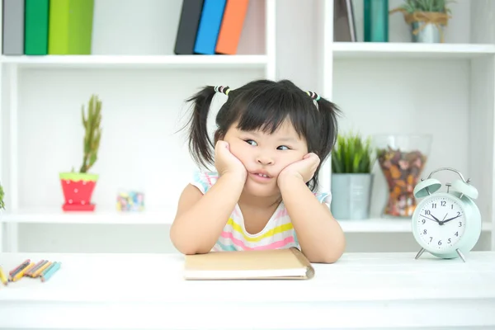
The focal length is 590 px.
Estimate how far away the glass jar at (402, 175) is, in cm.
200.6
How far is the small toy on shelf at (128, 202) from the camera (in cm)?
208.8
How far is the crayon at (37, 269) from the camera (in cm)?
86.6
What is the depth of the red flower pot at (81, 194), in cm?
205.7
